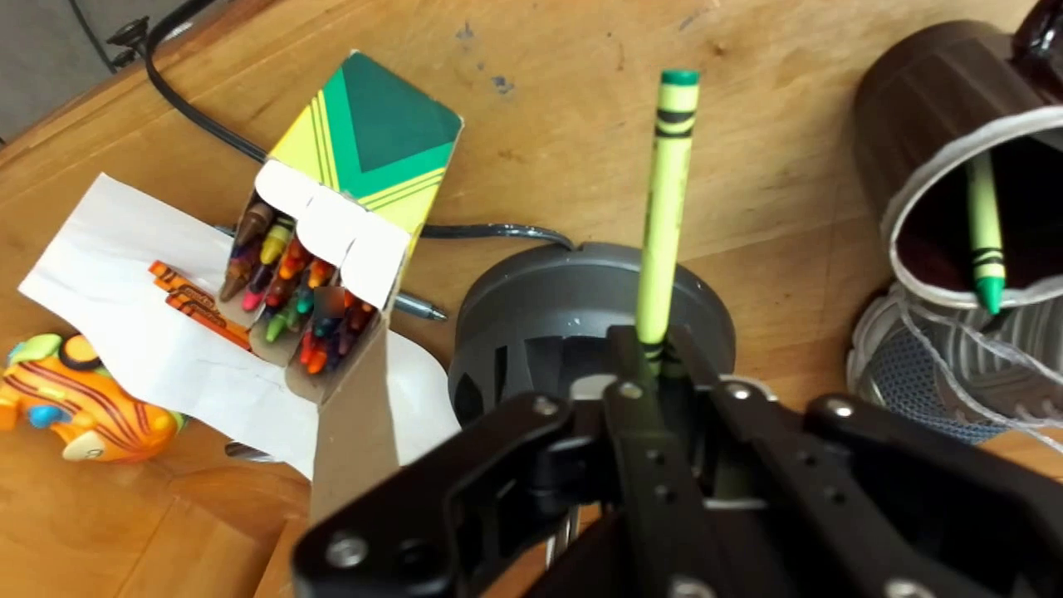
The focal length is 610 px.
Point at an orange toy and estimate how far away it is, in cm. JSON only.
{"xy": [92, 407], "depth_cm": 43.5}
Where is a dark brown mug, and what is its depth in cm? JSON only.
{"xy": [938, 108], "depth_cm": 19.0}
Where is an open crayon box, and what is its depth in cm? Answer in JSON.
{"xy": [399, 141], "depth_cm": 24.3}
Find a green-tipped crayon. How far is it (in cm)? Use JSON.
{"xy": [984, 217], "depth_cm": 19.7}
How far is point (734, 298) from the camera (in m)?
0.341
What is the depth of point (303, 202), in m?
0.202
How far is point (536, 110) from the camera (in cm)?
27.5
